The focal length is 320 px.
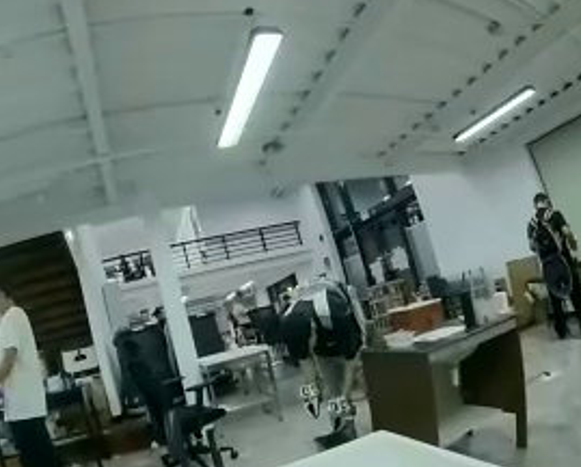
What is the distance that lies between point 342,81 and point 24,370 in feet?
10.487

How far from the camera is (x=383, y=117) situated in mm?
4166

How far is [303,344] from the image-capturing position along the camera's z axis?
71.83 inches

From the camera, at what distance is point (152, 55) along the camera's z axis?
2.128 metres

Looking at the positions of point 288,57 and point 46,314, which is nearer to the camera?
point 288,57

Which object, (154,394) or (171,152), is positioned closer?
(154,394)

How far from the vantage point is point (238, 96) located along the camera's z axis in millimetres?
2399

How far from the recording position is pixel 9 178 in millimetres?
2385

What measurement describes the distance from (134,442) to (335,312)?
252.8 centimetres

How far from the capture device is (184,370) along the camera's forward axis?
3.051 metres

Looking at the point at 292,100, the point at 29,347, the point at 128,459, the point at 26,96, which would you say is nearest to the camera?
the point at 29,347

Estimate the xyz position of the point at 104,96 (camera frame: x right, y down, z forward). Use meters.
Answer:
(-1.281, -1.120, 2.231)

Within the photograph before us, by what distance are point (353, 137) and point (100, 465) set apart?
4.660 m

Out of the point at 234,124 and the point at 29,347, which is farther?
the point at 234,124

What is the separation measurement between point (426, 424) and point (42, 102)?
3.041m

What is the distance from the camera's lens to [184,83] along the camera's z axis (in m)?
2.527

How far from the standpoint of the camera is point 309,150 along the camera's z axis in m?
4.401

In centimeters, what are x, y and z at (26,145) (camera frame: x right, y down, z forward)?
(-205.2, -89.0, 219.2)

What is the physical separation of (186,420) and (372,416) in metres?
1.281

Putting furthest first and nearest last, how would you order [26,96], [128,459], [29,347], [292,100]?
[292,100] → [128,459] → [26,96] → [29,347]

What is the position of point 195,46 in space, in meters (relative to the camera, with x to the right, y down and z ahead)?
(-0.560, -1.333, 2.227)

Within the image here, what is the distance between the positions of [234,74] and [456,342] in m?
2.379

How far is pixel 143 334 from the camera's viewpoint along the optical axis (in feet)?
10.802
